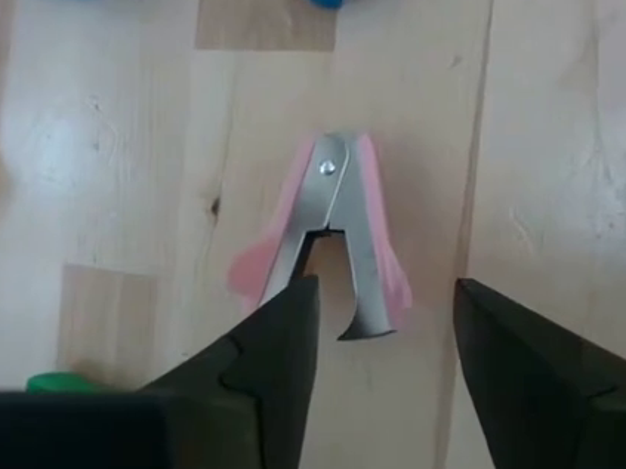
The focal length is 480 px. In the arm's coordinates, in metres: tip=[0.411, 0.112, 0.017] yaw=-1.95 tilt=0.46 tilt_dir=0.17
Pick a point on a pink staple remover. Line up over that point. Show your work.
Pink staple remover: pixel (330, 197)
Spot straight below the gripper: (393, 290)
Error right in the picture: about -0.016 m
Error up in the picture: about 0.022 m
Picture right, in the arm's axes = (cos(yaw), sin(yaw)) = (cos(-1.95), sin(-1.95)) = (-0.370, -0.929)
Picture up, in the arm's axes = (-sin(yaw), cos(yaw)) = (0.929, -0.370)
Move = error right * picture right + error up * picture up = -0.016 * (-0.370, -0.929) + 0.022 * (0.929, -0.370) = (0.026, 0.007) m
New position = tip + move = (0.411, 0.112) + (0.026, 0.007) = (0.437, 0.119) m
Distance to move = sqrt(0.026^2 + 0.007^2) = 0.027 m
Lined up before moving (within 0.02 m)? 0.027 >= 0.02, so no
